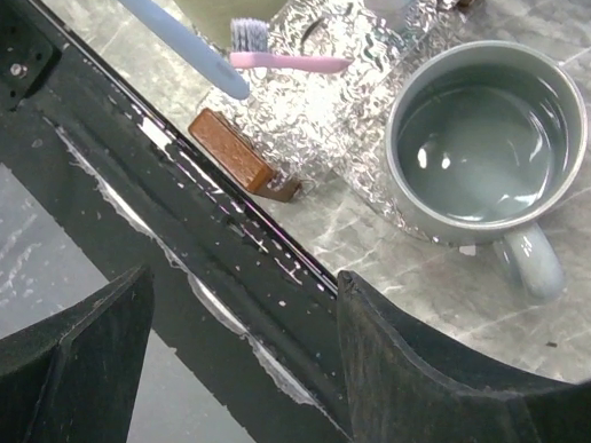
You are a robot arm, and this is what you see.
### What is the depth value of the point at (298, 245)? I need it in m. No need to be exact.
0.35 meters.

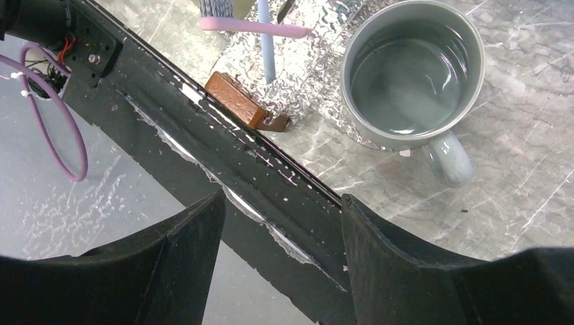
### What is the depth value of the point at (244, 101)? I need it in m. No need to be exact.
0.24 meters.

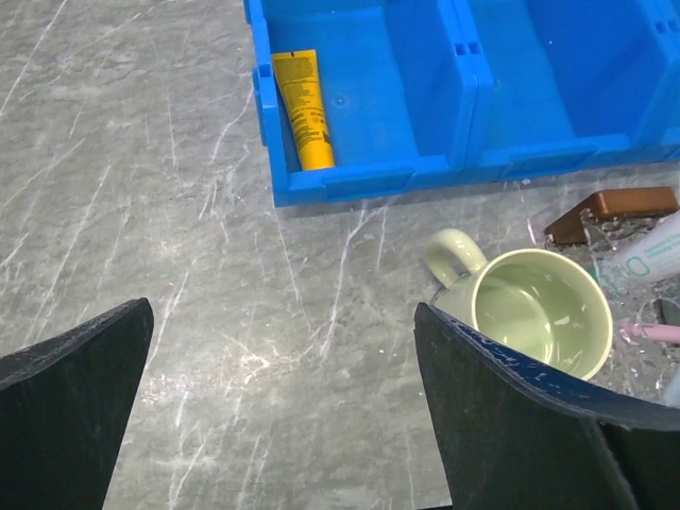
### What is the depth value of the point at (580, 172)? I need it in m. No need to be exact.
0.45 meters.

